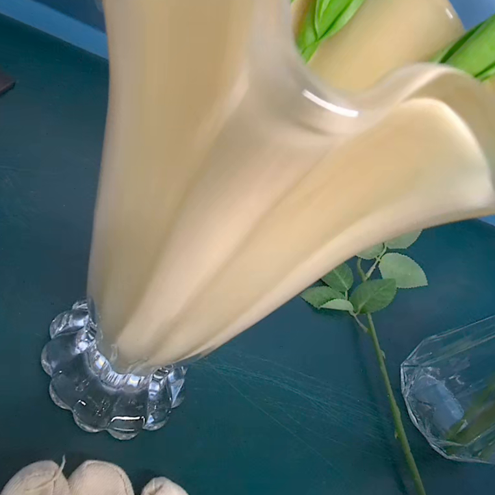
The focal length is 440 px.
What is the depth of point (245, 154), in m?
0.10
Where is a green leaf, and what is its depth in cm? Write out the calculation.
Location: (373, 295)
Edge pixels: (352, 304), (397, 286)
Size in pixels = √((397 - 352)² + (304 - 286)²) = 48 px
Real size ≈ 4.5 cm
Distance from the camera = focal length × real size / size in pixels = 440 × 4.5 / 48 = 41.2 cm
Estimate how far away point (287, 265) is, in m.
0.14
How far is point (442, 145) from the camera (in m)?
0.10
